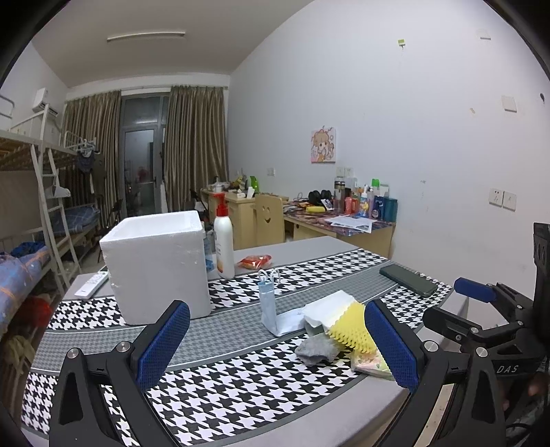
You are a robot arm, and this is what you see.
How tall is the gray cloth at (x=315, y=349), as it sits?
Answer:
1.3 inches
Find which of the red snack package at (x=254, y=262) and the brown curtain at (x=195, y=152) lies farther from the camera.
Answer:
The brown curtain
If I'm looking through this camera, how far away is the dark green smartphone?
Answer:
16.4 inches
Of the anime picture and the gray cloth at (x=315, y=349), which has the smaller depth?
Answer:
The gray cloth
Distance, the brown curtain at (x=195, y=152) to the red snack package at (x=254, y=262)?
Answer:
141.0 inches
